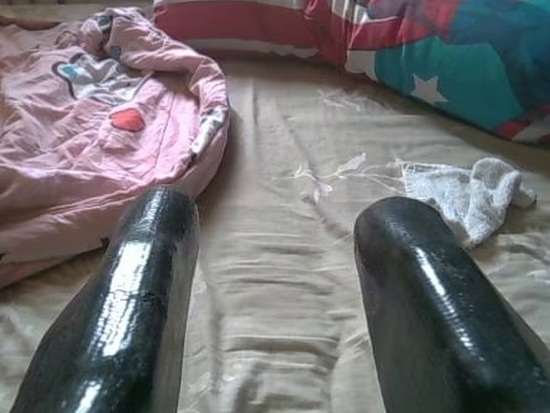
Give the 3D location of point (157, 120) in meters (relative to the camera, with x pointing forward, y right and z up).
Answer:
(0.795, -0.192, 0.140)

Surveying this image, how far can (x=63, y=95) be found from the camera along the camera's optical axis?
2.710ft

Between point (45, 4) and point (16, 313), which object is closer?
point (16, 313)

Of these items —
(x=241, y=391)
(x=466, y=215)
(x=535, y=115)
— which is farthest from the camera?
(x=535, y=115)

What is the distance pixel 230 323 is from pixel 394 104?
1.680ft

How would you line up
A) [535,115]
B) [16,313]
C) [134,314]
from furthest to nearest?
[535,115], [16,313], [134,314]

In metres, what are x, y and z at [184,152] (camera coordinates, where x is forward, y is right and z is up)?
(0.664, -0.123, 0.072)

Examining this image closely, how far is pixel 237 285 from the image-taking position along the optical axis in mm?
552

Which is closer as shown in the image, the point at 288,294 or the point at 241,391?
the point at 241,391

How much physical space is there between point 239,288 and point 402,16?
518 millimetres

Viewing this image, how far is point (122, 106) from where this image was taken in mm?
805

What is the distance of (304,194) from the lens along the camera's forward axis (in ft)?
2.23

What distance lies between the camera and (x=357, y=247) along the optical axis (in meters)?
0.11

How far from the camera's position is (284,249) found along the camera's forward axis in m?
0.60

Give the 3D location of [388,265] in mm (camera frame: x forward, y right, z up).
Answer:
(87, 19, -10)

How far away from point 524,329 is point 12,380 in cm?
49.3

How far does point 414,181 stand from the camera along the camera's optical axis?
2.283ft

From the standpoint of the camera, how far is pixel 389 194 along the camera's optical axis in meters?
0.68

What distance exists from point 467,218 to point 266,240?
24.8 cm

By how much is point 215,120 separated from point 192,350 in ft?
1.16

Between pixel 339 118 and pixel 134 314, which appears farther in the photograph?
pixel 339 118

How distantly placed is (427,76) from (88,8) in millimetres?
888

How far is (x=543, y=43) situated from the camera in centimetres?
67.0
